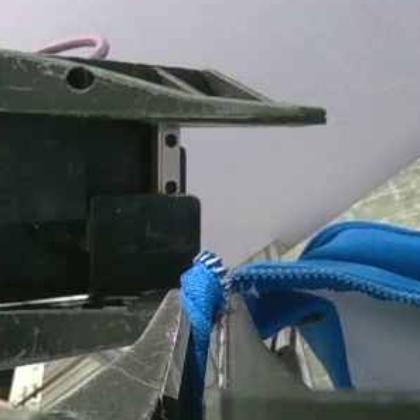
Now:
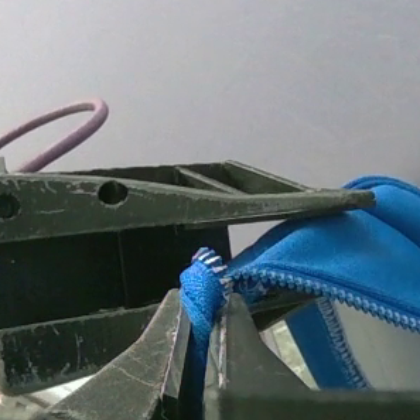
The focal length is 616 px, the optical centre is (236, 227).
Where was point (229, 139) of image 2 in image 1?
[261, 71]
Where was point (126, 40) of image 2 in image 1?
out of view
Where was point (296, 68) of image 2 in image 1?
[337, 4]
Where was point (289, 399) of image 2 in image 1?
on the gripper
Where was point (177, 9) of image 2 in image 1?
out of view
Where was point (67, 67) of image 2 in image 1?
out of view
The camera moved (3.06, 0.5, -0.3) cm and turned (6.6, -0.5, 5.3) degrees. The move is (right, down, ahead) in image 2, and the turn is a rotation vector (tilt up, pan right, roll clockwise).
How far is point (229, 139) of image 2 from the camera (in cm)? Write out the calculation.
In image 1: (261, 71)
Lens distortion: small
Without the rotation = (261, 71) rotated by (-6.6, 0.5, -5.3) degrees = (255, 143)
Parallax in x = 255 - 229 = 26 px
Pixels from centre = 255 - 236 = 19 px
Depth = (focal length * move right - pixels from centre * move ahead) / parallax = (616 * 3.06 - 19 * (-0.3)) / 26 = (1884.96 - (-5.7)) / 26 = 1890.66 / 26 = 72.7 cm
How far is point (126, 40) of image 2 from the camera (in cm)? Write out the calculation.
In image 1: out of view, so can't triangulate
Depth by eye: about 67.7 cm
